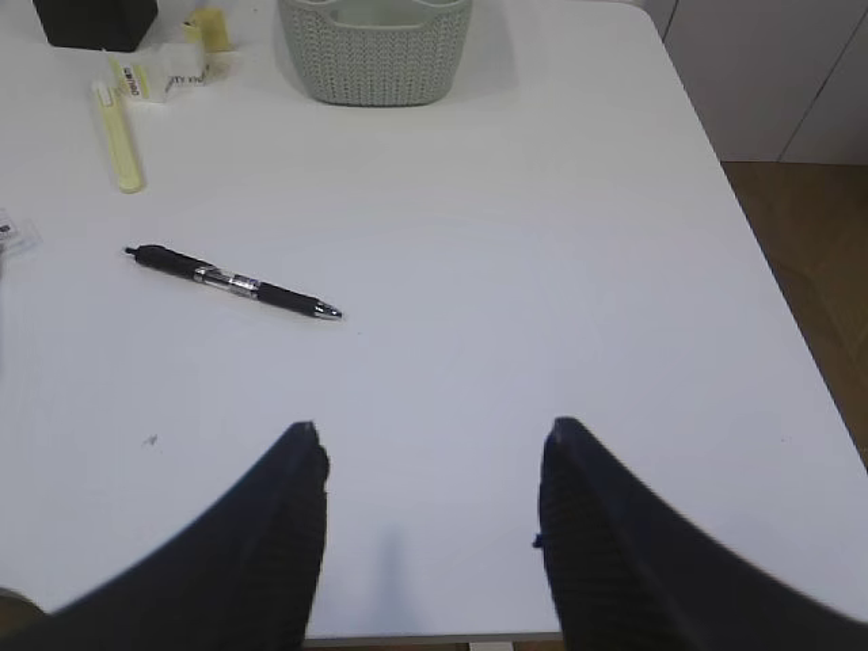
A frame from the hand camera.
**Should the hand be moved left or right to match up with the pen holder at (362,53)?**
left

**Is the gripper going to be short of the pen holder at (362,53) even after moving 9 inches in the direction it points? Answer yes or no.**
Yes.

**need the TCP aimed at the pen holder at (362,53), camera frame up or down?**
up

